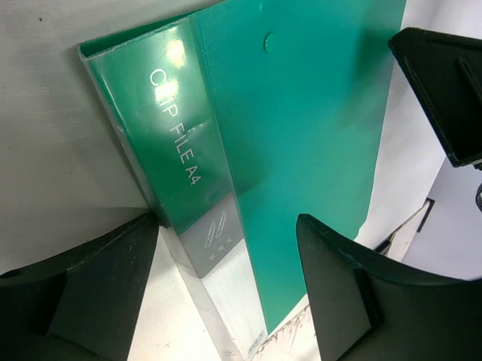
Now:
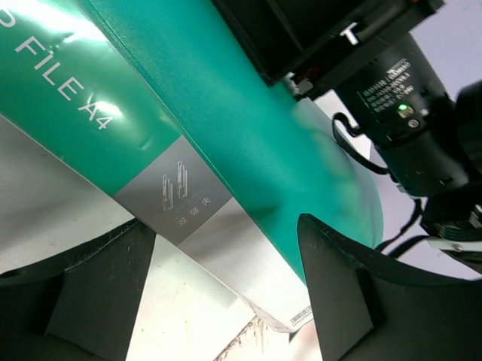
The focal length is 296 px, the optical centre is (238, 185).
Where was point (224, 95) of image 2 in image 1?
moved
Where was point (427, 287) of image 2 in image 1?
on the gripper
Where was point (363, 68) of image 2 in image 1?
out of view
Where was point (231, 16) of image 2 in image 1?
moved
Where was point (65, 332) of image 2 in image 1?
on the gripper
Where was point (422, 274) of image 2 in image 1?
on the gripper
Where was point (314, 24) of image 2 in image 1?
out of view
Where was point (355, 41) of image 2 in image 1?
out of view
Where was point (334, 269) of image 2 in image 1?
on the gripper
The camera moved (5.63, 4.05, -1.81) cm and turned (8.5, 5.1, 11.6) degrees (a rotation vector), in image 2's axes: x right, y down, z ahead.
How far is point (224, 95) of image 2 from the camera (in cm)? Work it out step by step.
In image 1: it moved, so can't triangulate
Depth by eye ≈ 13.5 cm
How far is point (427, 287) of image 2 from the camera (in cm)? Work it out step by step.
In image 1: it moves with the camera, so can't triangulate
Depth by eye ≈ 4.9 cm
